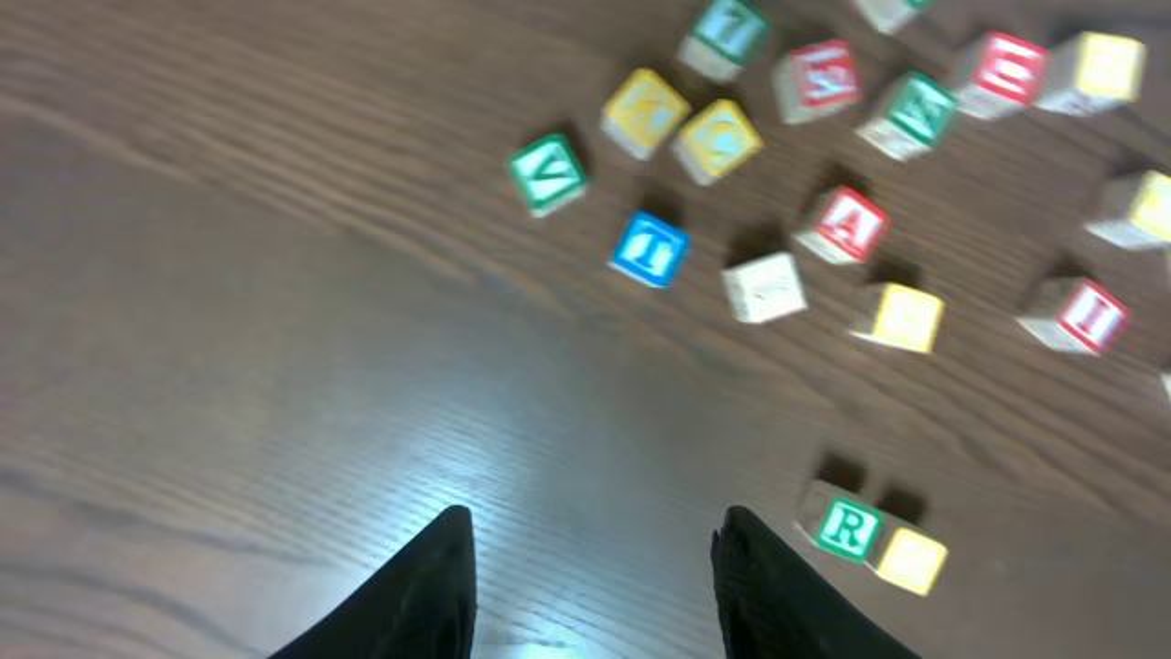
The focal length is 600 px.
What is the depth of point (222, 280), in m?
0.33
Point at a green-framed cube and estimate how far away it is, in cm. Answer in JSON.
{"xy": [546, 171], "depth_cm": 30.0}
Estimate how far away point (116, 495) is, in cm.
33.2
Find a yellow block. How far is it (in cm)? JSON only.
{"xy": [648, 108], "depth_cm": 30.1}
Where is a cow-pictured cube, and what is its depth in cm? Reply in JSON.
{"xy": [1074, 317], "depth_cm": 31.4}
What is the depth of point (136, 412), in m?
0.33
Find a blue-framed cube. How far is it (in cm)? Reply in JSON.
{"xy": [652, 246], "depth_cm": 30.5}
